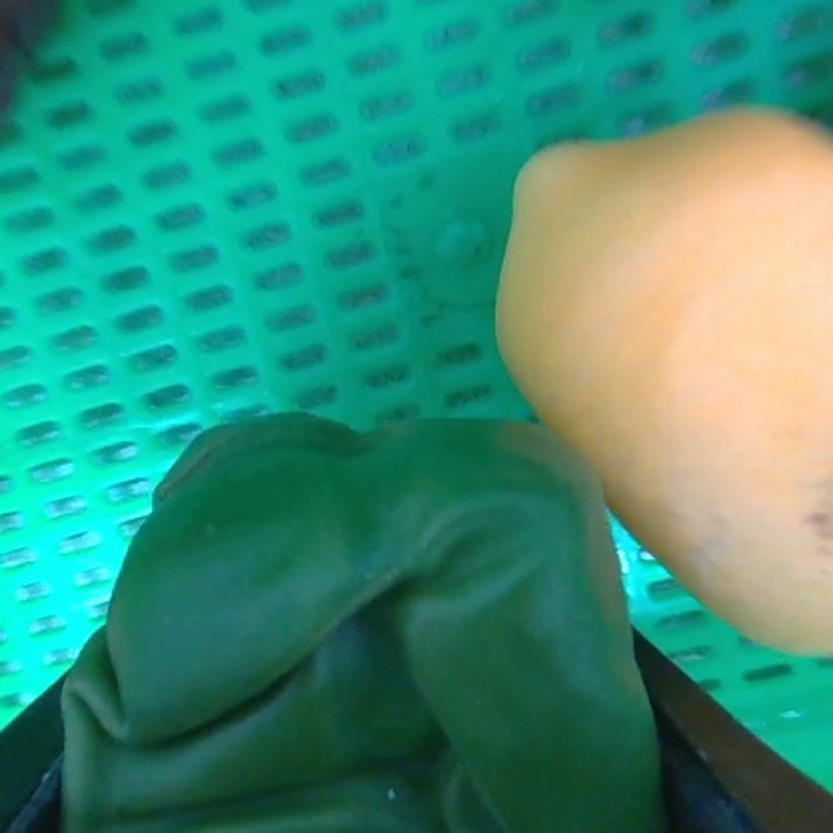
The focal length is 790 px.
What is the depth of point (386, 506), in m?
0.066
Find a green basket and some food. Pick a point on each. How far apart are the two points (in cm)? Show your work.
Green basket: at (238, 214), depth ≈ 12.1 cm
Food: at (740, 318), depth ≈ 7.4 cm
Gap across the image ≈ 5.8 cm
Depth gap = 12.1 − 7.4 = 4.7 cm
Straight-line distance = √(gap across the image² + depth gap²) = √(5.8² + 4.7²) = 7.5 cm
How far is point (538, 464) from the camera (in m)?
0.068
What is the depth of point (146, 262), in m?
0.124
